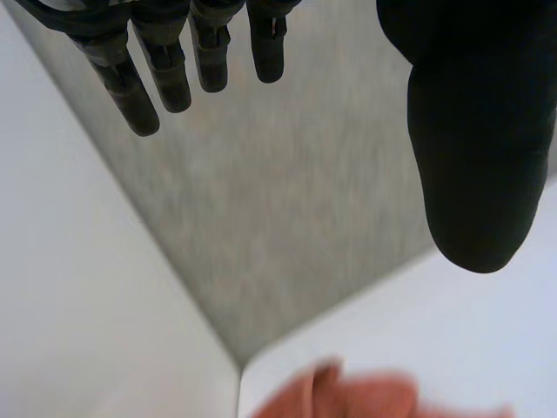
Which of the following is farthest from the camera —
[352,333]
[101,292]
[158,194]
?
[158,194]

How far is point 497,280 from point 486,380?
6.17 inches

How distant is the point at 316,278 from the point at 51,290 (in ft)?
1.305

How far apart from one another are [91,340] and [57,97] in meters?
0.394

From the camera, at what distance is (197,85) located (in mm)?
558

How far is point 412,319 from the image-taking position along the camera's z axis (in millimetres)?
443

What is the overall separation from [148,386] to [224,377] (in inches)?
6.57

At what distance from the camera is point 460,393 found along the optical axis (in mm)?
305

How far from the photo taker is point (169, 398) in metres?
0.406

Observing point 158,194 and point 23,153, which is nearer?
point 23,153

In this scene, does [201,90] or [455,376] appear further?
[201,90]

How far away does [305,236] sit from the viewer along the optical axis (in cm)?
59.8

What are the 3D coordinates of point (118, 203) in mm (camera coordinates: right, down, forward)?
(-255, -14, 540)

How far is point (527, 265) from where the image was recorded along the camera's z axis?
413mm

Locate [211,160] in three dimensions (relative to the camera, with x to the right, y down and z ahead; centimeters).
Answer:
(-11.5, -8.6, 57.4)

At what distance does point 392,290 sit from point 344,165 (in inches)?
8.66

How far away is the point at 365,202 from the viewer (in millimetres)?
597

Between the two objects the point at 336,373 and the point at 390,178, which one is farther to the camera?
the point at 390,178

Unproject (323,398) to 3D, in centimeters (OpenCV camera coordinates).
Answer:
(4.0, 16.9, 30.8)

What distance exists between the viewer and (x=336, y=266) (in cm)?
60.8

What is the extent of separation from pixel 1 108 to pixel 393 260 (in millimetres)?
623

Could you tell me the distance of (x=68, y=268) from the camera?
1.268ft

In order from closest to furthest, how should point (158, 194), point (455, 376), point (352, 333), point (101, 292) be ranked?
point (455, 376) < point (101, 292) < point (352, 333) < point (158, 194)
